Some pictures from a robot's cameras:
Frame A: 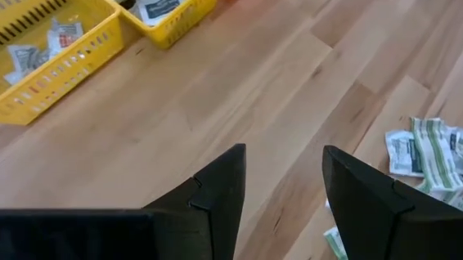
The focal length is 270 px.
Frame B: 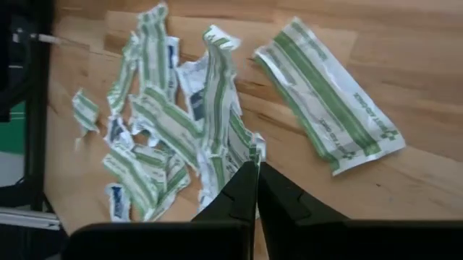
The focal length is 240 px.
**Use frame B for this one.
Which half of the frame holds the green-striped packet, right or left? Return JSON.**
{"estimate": "right"}

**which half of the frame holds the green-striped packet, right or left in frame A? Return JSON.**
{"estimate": "right"}

